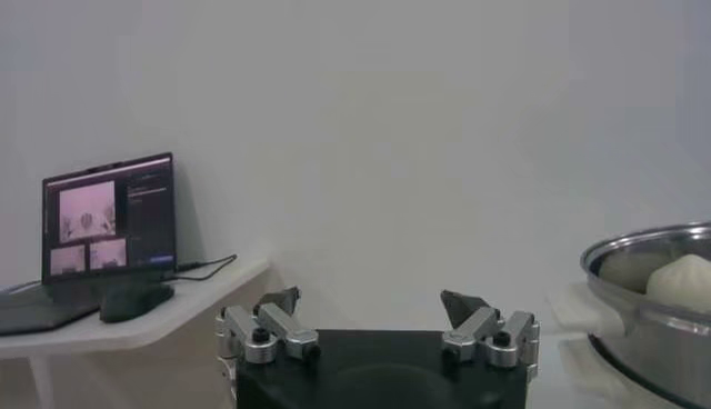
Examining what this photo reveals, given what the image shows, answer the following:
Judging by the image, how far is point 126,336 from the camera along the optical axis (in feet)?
1.444

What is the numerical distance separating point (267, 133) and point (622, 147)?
26.08 inches

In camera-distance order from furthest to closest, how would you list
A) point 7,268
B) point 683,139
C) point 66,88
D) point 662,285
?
point 7,268, point 66,88, point 683,139, point 662,285

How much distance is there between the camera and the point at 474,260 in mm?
693

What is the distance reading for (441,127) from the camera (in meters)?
0.686

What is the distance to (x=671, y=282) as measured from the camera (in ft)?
1.241

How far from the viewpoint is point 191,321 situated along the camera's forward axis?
84.7 centimetres

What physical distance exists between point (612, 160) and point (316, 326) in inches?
25.31

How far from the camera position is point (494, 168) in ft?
2.199

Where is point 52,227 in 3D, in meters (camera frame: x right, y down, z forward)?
(-0.714, 0.050, 0.847)

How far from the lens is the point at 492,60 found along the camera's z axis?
2.151ft

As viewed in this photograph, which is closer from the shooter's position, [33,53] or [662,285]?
[662,285]

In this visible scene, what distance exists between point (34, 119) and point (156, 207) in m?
0.452

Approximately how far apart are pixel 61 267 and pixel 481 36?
101.9cm

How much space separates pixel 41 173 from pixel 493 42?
3.590 feet

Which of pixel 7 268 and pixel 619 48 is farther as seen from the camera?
pixel 7 268

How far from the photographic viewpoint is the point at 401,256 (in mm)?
724

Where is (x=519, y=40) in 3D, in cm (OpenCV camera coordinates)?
(28.7, -29.2, 64.2)

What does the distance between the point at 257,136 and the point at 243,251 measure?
0.826 feet

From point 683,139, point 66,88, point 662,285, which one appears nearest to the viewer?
point 662,285

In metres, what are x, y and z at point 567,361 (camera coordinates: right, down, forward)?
(0.212, 0.157, 0.366)

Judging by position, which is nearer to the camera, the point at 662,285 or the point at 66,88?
the point at 662,285

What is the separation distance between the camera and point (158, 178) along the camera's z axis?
0.781 metres
